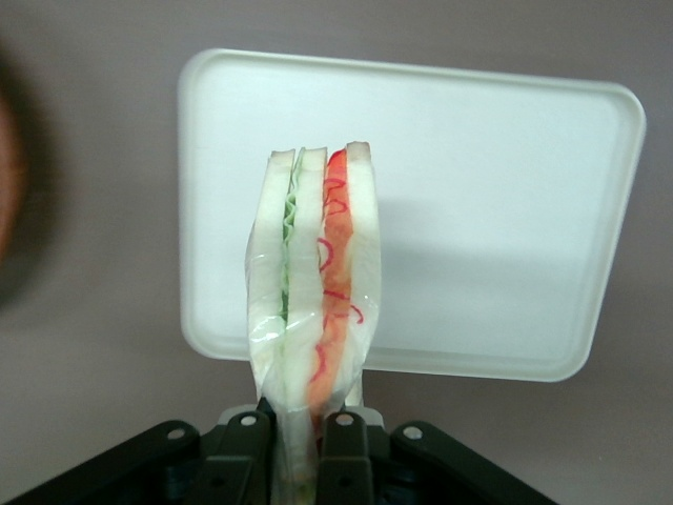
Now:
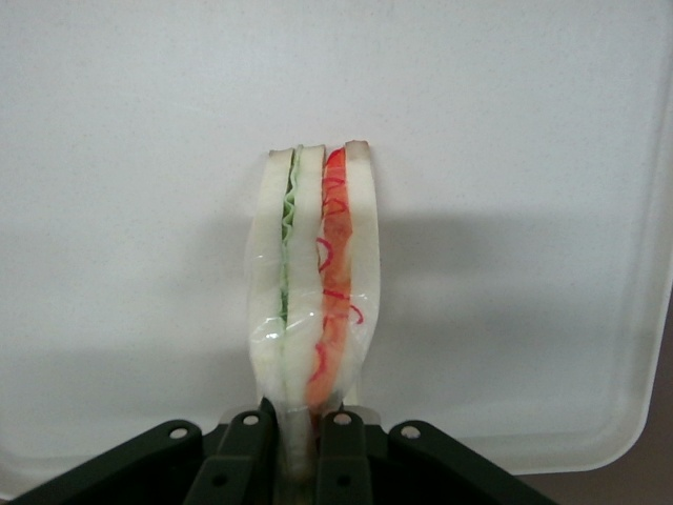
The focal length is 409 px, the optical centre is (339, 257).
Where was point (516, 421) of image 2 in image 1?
[510, 347]
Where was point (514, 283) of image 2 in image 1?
[517, 261]
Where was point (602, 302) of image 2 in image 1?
[568, 278]
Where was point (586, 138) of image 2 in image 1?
[565, 181]
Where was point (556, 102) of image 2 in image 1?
[550, 160]
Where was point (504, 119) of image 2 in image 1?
[520, 166]
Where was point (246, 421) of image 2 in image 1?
on the gripper
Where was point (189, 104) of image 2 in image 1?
[348, 141]
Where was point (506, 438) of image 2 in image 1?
[503, 358]
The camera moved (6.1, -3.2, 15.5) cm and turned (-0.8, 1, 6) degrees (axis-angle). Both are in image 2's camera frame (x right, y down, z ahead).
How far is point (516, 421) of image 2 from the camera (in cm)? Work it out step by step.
In image 1: (510, 347)
Lens distortion: small
With the camera's turn undone = (510, 347) rotated by (0.8, -1, -6) degrees = (509, 323)
Parallax in y = 323 − 421 = -98 px
Pixels from centre = 323 − 257 = 66 px
Depth = (focal length × move down − pixels from centre × move ahead) ÷ parallax = (409 × (-3.2) − 66 × 15.5) ÷ (-98) = (-1308.8 − 1023) ÷ (-98) = -2331.8 ÷ (-98) = 23.8 cm
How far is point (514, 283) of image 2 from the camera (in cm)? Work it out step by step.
In image 1: (517, 261)
Lens distortion: small
With the camera's turn undone = (517, 261) rotated by (0.8, -1, -6) degrees = (508, 237)
Parallax in y = 237 − 283 = -46 px
Pixels from centre = 237 − 257 = -20 px
Depth = (focal length × move down − pixels from centre × move ahead) ÷ parallax = (409 × (-3.2) − (-20) × 15.5) ÷ (-46) = (-1308.8 − (-310)) ÷ (-46) = -998.8 ÷ (-46) = 21.7 cm
